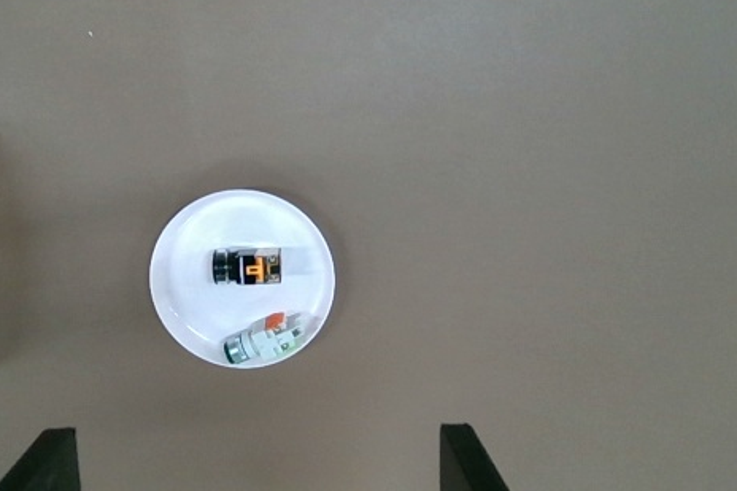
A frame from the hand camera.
Q: Figure out whether the switch at (248, 264) lies left or right of the hand.
A: left
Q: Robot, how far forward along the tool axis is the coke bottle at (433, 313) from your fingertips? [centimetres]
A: not visible
